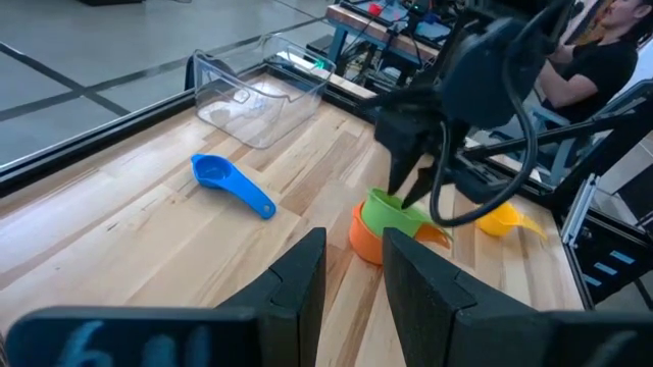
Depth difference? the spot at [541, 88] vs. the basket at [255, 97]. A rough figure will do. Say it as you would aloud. One hundred nineteen centimetres
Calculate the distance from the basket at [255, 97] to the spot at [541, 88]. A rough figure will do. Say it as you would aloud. One hundred seventy-three centimetres
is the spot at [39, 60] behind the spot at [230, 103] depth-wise Yes
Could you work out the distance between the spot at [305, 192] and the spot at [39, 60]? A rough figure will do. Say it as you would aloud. Two hundred thirty-three centimetres
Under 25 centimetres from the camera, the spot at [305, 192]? No
